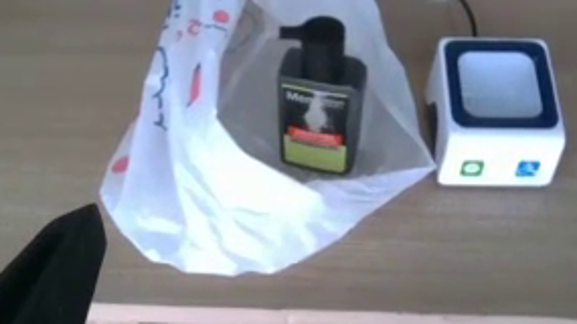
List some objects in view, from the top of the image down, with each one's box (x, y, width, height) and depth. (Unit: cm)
black pump bottle: [277, 16, 89, 158], 47.5 cm
white square device: [425, 38, 140, 148], 52.2 cm

